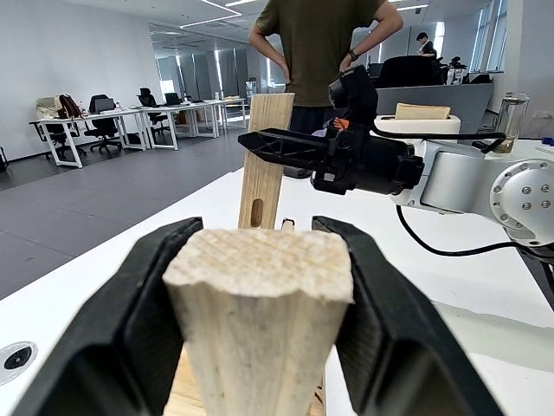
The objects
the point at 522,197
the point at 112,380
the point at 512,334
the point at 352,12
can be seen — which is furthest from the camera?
the point at 352,12

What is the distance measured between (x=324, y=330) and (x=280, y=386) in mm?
27

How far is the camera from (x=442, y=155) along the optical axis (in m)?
0.238

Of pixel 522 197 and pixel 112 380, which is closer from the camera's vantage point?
pixel 112 380

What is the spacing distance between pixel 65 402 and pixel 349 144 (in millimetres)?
217

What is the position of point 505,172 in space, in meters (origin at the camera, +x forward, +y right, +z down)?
(0.222, 0.196, -0.040)

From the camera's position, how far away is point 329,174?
8.92 inches

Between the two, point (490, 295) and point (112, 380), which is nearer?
point (112, 380)

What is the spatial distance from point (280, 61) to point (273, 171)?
1.267 m

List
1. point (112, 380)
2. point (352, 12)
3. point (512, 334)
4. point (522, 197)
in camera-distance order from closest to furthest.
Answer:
point (112, 380), point (522, 197), point (512, 334), point (352, 12)

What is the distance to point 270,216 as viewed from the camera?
8.51 inches

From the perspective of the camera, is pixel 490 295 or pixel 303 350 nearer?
pixel 303 350

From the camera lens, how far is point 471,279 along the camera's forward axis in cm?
35.6

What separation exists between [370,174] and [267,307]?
0.645 ft

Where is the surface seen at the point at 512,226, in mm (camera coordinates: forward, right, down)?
(229, 207, 7)

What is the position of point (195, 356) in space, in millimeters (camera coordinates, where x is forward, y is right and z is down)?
(74, -22, 39)

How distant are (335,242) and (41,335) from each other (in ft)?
1.299

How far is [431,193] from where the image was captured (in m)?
0.248

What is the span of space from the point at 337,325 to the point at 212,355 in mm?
35

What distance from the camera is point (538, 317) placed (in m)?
0.299

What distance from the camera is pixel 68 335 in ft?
0.170

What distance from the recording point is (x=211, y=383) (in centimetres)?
7.9

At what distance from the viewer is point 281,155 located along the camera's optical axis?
208 millimetres
